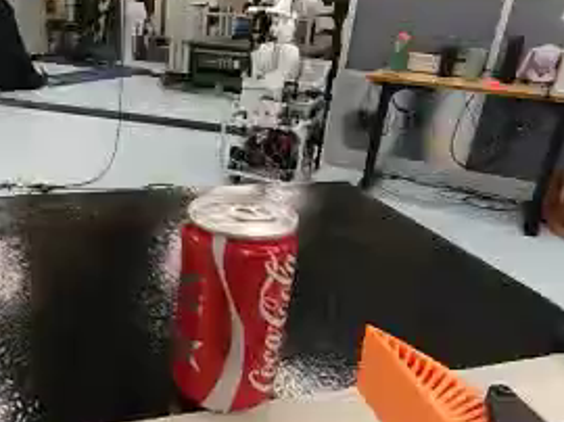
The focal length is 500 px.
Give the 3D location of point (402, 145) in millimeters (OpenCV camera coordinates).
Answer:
(799, -444, 3746)

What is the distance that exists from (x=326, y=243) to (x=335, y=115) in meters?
3.427

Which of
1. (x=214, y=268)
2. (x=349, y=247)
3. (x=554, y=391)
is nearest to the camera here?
(x=214, y=268)

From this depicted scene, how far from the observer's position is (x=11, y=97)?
477.2 cm

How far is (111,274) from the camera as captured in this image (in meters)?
0.389

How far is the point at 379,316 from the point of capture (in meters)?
0.383

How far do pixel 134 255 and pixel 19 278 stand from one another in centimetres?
9.9

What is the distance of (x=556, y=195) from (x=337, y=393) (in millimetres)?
3271

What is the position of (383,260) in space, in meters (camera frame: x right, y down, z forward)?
(0.087, 0.045, 0.476)

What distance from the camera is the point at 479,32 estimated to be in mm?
3324

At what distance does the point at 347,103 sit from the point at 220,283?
364.8 cm

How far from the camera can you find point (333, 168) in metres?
3.870

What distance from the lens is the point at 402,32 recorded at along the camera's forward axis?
3337mm

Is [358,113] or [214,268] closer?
[214,268]

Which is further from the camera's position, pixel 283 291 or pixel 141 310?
pixel 141 310

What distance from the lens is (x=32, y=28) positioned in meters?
6.850

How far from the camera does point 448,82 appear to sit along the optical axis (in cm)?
303.6

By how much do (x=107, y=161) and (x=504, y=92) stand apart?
2279 millimetres

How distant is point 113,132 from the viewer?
389.4cm

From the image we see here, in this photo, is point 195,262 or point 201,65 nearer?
point 195,262

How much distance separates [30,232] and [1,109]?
4550 mm

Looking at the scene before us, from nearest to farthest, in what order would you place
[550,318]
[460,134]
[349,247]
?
[550,318] → [349,247] → [460,134]

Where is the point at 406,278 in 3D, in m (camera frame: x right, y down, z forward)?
(0.099, 0.057, 0.447)
